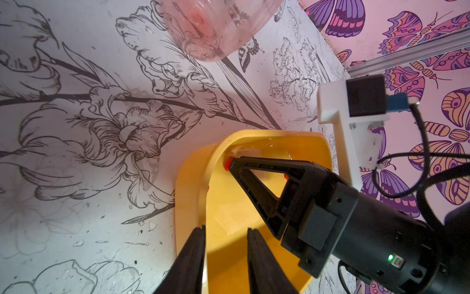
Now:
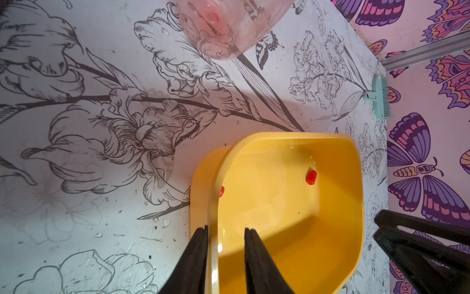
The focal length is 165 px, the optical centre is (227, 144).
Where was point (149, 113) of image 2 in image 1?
[133, 114]
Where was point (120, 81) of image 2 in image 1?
[101, 79]
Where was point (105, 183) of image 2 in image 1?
[85, 188]
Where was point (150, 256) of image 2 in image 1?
[135, 262]
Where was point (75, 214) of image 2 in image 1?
[51, 223]
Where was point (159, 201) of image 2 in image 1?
[145, 204]
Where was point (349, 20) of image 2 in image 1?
[320, 30]
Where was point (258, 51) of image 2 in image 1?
[240, 55]
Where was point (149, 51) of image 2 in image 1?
[133, 49]
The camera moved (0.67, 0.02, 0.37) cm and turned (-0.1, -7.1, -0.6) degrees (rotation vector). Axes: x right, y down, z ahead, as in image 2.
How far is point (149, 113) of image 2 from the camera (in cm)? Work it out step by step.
Match in image 1: (133, 114)
Lens distortion: small
Corrected for the turn = (133, 114) rotated by (0.1, 7.1, 0.6) degrees = (159, 115)
Parallax in x = 159 - 149 = 10 px
Pixels from centre = 159 - 227 = -68 px
Depth = (focal length × move right - pixels from centre × move ahead) / parallax = (165 × 0.67 - (-68) × 0.37) / 10 = (110.55 - (-25.16)) / 10 = 135.71 / 10 = 13.6 cm
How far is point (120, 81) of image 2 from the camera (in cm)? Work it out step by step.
Match in image 1: (101, 79)
Lens distortion: small
Corrected for the turn = (101, 79) rotated by (0.1, 7.1, 0.6) degrees = (131, 83)
Parallax in x = 131 - 120 = 11 px
Pixels from centre = 131 - 227 = -96 px
Depth = (focal length × move right - pixels from centre × move ahead) / parallax = (165 × 0.67 - (-96) × 0.37) / 11 = (110.55 - (-35.52)) / 11 = 146.07 / 11 = 13.3 cm
